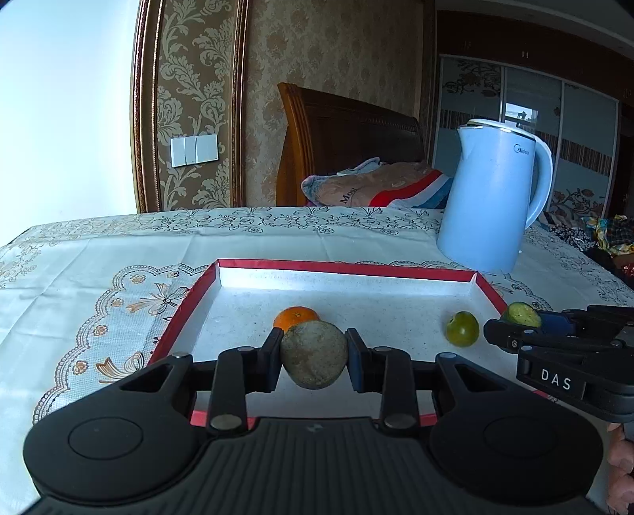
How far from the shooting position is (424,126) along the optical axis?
8.815ft

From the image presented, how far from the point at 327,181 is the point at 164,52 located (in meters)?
0.785

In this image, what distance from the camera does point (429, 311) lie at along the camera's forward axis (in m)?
0.308

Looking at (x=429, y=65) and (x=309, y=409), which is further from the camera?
(x=429, y=65)

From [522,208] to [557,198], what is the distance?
3.314 m

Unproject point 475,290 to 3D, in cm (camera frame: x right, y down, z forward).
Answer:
(20.0, 3.3, 32.8)

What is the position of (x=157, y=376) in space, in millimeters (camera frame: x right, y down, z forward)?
(-51, 37, 83)

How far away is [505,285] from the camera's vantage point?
0.373 m

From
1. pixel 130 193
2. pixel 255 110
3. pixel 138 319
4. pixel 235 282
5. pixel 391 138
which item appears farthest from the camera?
pixel 391 138

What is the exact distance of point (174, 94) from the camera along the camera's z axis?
2.322 ft

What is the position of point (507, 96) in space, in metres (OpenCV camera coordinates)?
(2.280, -1.967, 2.515)

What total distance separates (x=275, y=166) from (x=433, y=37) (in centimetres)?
270.9

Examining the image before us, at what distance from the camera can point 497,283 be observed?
14.81 inches

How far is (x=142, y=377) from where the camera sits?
0.254 ft

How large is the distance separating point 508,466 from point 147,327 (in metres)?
0.299

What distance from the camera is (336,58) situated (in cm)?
130.6

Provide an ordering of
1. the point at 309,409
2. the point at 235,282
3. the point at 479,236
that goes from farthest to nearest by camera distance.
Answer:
the point at 479,236 → the point at 235,282 → the point at 309,409

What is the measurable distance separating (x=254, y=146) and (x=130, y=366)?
1.053 meters

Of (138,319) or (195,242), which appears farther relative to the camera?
(195,242)

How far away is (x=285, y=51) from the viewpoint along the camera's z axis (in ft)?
3.388

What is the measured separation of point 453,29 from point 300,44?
2880 mm

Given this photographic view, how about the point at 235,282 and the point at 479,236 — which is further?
the point at 479,236

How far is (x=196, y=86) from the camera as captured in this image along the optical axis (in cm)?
75.7
